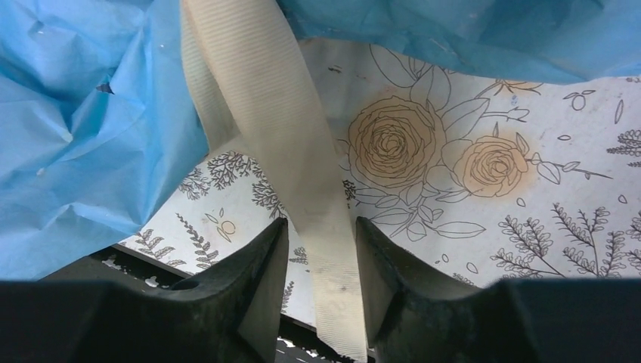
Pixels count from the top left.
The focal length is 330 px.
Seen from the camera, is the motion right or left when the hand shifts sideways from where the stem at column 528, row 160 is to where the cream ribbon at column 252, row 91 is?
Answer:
Left
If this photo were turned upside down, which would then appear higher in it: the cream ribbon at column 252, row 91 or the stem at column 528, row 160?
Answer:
The stem
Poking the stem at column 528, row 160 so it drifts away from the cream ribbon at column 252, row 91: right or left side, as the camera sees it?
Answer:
Left
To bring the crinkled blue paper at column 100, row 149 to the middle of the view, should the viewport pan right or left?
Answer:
Left
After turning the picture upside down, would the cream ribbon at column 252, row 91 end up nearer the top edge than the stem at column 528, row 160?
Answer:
No
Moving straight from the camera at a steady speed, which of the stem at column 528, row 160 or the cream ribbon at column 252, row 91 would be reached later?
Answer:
The stem
